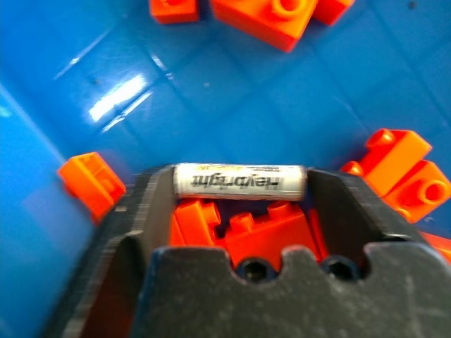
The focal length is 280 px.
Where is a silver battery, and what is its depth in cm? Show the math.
Location: (196, 179)
Edges: (174, 180), (305, 183)
Size in pixels = √((305 - 174)² + (183 - 180)²) = 131 px
Real size ≈ 4.9 cm
Distance from the camera = focal length · real size / size in pixels = 280 · 4.9 / 131 = 10.5 cm
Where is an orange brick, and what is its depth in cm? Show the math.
Location: (165, 10)
Edges: (150, 11), (198, 11)
Size in pixels = 198 - 150 = 48 px
Real size ≈ 1.7 cm
Distance from the camera = focal length · real size / size in pixels = 280 · 1.7 / 48 = 9.9 cm
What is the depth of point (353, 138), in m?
0.110
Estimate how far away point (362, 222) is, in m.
0.069
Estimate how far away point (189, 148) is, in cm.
11.2
